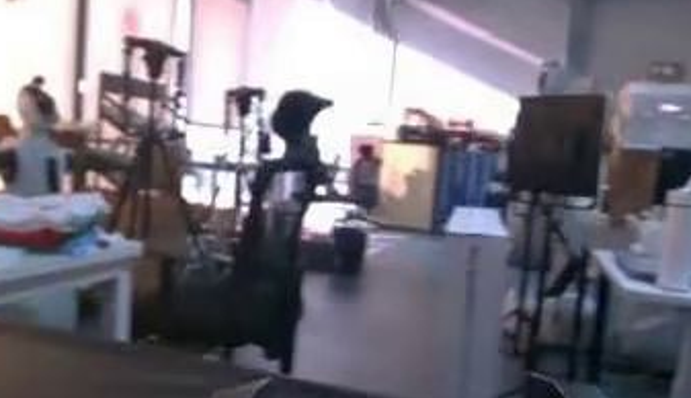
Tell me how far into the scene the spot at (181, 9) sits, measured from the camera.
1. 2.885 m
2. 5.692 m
2

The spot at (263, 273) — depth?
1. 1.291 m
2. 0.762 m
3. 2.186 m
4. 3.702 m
3

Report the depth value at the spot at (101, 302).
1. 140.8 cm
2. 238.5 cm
1

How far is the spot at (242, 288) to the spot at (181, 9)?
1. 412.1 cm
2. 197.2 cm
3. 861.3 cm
1

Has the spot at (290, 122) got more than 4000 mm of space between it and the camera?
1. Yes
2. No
2

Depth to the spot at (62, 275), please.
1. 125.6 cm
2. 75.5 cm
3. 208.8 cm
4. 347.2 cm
1

